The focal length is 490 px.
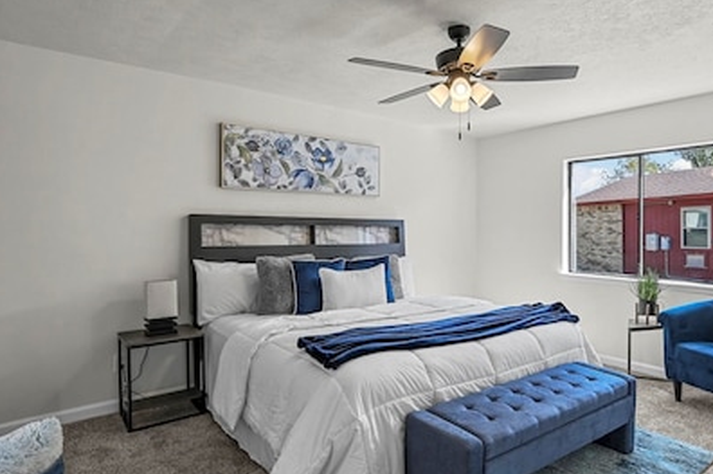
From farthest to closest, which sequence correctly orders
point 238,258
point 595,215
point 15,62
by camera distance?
1. point 595,215
2. point 238,258
3. point 15,62

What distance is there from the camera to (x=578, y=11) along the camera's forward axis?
2.48 meters

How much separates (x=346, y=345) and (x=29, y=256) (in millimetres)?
2314

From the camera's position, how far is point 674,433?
2.96 metres

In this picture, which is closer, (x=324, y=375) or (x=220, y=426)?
(x=324, y=375)

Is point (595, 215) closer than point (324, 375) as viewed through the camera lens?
No

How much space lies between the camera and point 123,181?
12.6ft

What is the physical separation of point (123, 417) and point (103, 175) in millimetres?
1699

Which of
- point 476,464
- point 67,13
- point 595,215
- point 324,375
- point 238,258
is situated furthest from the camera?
point 595,215

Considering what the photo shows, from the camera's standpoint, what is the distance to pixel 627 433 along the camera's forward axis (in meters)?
2.71

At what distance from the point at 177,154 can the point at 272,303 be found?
55.1 inches

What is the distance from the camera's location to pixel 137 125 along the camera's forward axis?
387cm

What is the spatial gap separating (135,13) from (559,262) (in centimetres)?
435

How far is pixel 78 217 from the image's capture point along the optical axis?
367 cm

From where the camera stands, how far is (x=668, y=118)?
4058 millimetres

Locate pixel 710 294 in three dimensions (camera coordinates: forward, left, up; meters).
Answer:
(3.82, -3.06, -0.50)

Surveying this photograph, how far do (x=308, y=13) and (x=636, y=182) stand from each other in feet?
11.8

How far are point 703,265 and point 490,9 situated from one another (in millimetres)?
3189

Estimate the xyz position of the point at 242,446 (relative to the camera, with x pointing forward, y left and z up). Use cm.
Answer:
(310, 67, -126)

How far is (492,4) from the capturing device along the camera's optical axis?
2445 millimetres

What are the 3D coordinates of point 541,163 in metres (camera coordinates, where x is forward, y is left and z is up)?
(5.23, -2.10, 0.83)

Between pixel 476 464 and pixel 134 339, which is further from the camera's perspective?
pixel 134 339

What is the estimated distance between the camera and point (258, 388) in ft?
9.46
